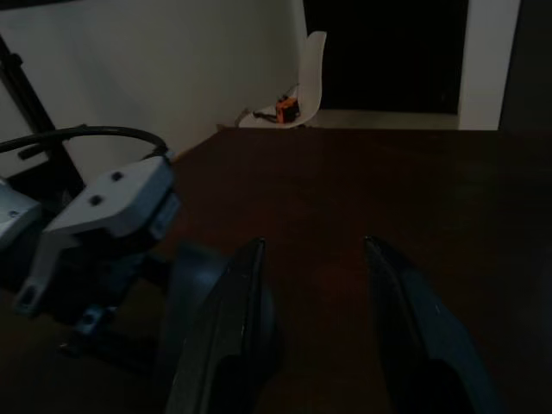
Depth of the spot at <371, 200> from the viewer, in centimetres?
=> about 38.1cm
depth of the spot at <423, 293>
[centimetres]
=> about 8.0cm
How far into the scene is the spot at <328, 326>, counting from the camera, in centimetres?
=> about 24.9cm
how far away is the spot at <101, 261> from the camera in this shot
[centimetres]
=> about 17.2cm
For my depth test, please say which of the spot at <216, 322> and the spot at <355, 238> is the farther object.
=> the spot at <355, 238>
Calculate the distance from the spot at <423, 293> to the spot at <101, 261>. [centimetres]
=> about 15.1cm
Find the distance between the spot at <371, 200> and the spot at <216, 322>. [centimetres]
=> about 32.9cm
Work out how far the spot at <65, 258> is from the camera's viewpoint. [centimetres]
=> about 16.2cm
